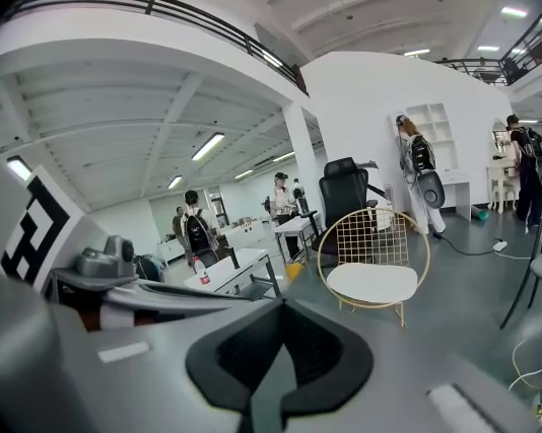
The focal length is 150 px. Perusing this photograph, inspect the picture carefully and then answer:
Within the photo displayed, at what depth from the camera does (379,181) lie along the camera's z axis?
154.4cm

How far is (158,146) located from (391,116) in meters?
4.13

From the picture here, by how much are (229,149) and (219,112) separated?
1684mm

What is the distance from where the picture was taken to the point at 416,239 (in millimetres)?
1513

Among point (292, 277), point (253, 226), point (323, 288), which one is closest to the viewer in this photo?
point (323, 288)

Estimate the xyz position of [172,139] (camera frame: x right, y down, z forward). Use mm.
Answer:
(-2059, -1613, 2771)

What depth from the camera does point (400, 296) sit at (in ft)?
1.32

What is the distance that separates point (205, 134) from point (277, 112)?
1612mm

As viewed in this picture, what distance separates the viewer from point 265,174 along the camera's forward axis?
6.10 meters

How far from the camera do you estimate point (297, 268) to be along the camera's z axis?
6.247ft

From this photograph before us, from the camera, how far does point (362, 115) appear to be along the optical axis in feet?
7.42

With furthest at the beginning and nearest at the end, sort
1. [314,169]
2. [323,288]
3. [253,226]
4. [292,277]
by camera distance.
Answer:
[253,226] > [314,169] > [292,277] > [323,288]

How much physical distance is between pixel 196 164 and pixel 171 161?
3.076 ft

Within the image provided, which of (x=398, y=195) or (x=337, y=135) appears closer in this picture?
(x=398, y=195)

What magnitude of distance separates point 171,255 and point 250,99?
5.95m

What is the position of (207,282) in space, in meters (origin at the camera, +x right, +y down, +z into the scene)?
(-0.441, 0.446, 0.966)

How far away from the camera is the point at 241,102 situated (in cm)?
237.0

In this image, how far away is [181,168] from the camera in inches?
175.65

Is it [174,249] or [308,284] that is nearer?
[308,284]

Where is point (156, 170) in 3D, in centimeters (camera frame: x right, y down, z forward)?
(-331.7, -135.7, 389.8)

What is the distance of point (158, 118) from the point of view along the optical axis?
1958 mm

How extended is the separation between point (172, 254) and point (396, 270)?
22.435ft

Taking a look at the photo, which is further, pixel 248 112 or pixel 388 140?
pixel 248 112
